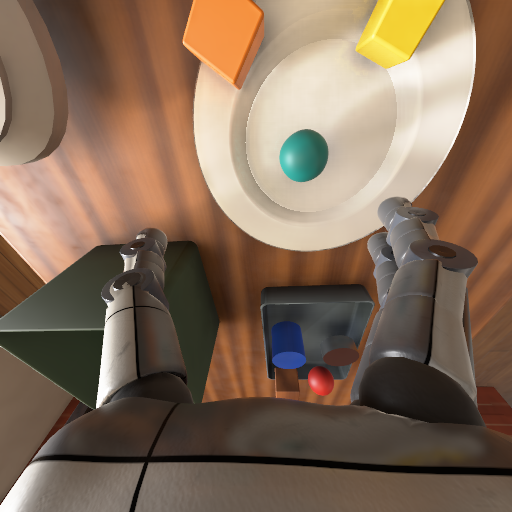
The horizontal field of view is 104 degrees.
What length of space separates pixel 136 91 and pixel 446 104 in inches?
9.89

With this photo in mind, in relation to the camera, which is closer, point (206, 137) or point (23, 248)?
point (206, 137)

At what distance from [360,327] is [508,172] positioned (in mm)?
234

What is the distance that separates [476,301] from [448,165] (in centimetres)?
23.4

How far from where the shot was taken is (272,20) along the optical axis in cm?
13.2

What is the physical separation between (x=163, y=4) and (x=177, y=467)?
242 millimetres

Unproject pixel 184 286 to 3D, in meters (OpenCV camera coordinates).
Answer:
(-0.076, 0.032, 0.209)

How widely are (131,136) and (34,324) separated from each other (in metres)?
0.18

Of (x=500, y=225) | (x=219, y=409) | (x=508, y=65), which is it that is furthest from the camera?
(x=500, y=225)

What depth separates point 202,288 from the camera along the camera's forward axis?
0.26 m

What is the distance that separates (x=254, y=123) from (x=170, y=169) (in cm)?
9.6

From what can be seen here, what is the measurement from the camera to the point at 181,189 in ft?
0.71

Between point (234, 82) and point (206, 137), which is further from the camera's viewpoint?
point (206, 137)

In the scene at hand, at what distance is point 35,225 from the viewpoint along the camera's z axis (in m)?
0.25

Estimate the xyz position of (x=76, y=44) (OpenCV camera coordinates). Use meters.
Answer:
(-0.140, -0.165, 0.154)

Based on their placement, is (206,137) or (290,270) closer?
(206,137)

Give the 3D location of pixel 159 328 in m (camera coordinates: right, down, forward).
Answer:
(-0.031, 0.024, 0.064)

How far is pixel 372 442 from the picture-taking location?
0.03m

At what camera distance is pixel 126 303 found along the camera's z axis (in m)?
0.07

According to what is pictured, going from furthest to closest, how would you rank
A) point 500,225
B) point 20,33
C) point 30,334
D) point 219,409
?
point 500,225 > point 30,334 > point 20,33 > point 219,409

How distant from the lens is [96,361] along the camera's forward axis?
9.98 inches

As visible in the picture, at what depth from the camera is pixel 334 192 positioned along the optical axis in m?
0.21

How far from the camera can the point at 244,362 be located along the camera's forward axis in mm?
423
